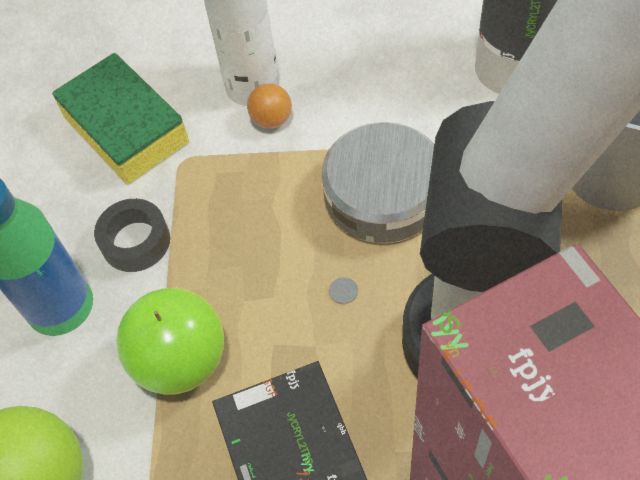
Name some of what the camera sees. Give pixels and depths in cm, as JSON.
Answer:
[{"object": "coin", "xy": [343, 290], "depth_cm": 58.5}, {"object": "sponge", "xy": [121, 117], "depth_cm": 63.9}]

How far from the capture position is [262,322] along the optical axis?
57.9 centimetres

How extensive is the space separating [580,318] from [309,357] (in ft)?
1.073

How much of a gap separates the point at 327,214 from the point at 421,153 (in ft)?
0.262

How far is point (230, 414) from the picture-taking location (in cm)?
46.5

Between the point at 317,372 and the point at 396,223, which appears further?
the point at 396,223

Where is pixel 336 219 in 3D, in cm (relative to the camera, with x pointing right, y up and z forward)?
(1.1, 1.4, 60.3)

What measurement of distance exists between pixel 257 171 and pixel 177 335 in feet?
0.566

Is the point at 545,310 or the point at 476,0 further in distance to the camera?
the point at 476,0

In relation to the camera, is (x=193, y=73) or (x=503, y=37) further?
(x=193, y=73)

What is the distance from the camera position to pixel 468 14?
2.332ft

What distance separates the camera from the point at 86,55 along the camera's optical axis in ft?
2.349

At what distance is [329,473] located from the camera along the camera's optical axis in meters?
0.445

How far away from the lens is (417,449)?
0.349 m

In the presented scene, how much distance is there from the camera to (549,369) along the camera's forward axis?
24.5cm

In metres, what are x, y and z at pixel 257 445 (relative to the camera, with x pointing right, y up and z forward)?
(-0.033, -0.108, 0.455)

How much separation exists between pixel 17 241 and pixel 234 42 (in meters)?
0.216

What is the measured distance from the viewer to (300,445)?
0.453 metres
